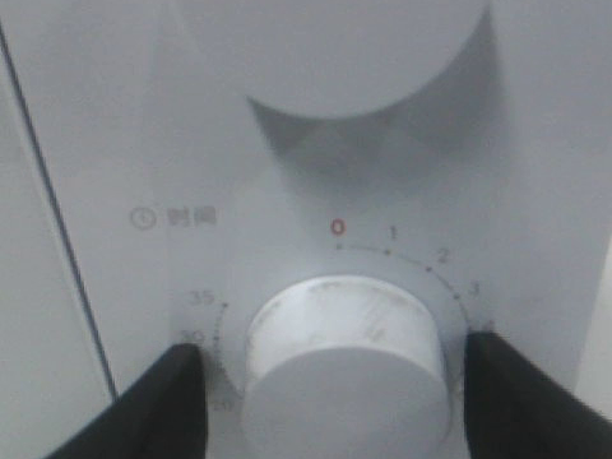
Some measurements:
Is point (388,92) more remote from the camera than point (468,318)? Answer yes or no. no
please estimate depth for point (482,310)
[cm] 11.9 centimeters
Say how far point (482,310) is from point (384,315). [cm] 2.3 centimeters
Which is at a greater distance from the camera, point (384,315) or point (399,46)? point (384,315)
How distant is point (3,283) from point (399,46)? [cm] 7.9 centimeters
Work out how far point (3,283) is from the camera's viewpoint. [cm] 11.2 centimeters
